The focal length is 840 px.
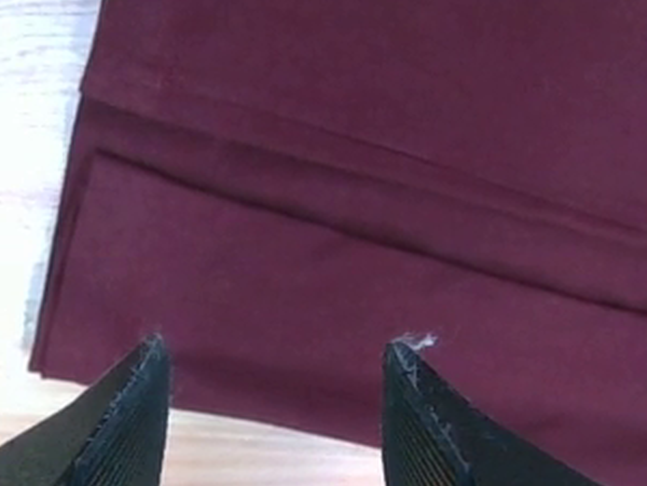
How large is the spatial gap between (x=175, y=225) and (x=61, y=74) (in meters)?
0.055

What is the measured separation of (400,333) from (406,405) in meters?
0.167

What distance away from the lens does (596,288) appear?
0.953ft

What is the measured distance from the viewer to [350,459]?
1.000 feet

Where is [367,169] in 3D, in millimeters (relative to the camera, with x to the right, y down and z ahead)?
(13, -22, 257)

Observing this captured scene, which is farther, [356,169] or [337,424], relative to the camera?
[337,424]

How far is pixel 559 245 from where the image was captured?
11.07 inches

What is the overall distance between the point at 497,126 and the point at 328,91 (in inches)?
2.12

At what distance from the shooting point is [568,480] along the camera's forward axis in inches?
3.47

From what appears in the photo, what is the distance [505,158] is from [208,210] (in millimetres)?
93

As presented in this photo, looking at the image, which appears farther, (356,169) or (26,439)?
(356,169)

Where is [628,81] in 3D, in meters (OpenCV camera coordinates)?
(0.093, -0.050, 0.262)

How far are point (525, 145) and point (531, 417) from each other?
4.01 inches

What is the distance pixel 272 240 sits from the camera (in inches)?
10.35

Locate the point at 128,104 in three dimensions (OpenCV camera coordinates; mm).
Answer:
(-54, -38, 231)

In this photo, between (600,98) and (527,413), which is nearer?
(600,98)

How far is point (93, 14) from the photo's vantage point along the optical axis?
23.4 cm

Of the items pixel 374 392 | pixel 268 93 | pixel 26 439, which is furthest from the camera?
pixel 374 392

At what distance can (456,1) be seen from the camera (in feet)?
0.801

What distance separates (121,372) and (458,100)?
0.529 feet

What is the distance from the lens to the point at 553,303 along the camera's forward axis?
288 millimetres

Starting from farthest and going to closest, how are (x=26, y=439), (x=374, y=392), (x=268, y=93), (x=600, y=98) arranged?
(x=374, y=392) → (x=600, y=98) → (x=268, y=93) → (x=26, y=439)

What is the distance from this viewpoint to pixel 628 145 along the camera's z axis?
0.270 m
